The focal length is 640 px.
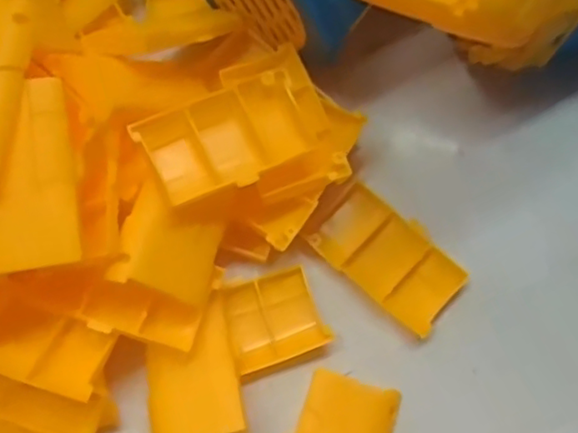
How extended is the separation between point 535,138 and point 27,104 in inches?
8.75

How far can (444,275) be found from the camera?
26.9 cm

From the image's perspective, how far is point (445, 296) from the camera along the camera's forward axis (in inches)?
10.56

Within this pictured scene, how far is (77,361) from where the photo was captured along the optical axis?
0.223m

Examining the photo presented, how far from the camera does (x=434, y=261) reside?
0.270 m

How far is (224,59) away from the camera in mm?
290

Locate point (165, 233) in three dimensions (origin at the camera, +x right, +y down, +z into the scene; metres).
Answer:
(-0.045, 0.006, 0.230)

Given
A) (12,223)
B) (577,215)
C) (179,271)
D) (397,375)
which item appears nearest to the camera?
(12,223)

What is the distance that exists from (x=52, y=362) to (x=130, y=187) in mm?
68

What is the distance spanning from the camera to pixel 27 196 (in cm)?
20.1

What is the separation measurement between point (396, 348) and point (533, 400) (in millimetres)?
59

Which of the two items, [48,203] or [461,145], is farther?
[461,145]

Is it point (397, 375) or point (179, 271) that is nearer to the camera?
point (179, 271)

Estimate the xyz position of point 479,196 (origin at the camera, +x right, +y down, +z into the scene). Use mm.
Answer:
(86, -9, 293)

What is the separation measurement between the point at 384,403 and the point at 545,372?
0.070 m

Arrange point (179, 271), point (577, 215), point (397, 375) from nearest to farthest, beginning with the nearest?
point (179, 271) → point (397, 375) → point (577, 215)

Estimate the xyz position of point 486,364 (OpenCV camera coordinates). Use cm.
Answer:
(8.1, 6.1, 26.6)

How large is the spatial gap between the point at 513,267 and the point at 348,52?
0.397ft

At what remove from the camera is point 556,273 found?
0.920 feet

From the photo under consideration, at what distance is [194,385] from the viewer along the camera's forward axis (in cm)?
22.9

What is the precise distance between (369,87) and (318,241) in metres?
0.082

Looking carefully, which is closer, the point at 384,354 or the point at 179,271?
the point at 179,271

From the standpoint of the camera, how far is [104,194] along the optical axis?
0.713 feet
